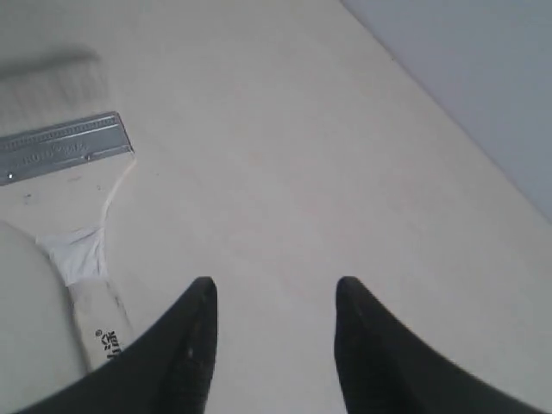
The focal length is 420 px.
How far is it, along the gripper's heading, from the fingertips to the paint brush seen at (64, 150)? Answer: around 14.1 cm
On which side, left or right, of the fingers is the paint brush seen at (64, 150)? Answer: left
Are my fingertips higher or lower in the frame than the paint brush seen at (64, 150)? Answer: lower
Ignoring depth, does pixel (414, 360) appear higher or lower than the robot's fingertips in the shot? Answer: lower
